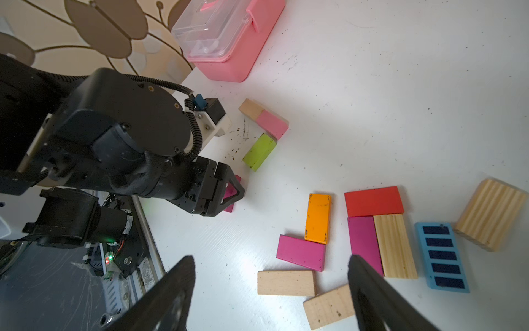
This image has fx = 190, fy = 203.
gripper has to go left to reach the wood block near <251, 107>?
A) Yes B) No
A
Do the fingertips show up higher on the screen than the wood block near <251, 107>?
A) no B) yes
A
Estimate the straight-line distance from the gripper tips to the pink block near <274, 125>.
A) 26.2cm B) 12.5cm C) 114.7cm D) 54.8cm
A
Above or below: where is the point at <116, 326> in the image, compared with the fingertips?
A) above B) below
B
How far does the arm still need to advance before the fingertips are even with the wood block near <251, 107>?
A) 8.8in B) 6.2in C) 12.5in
C
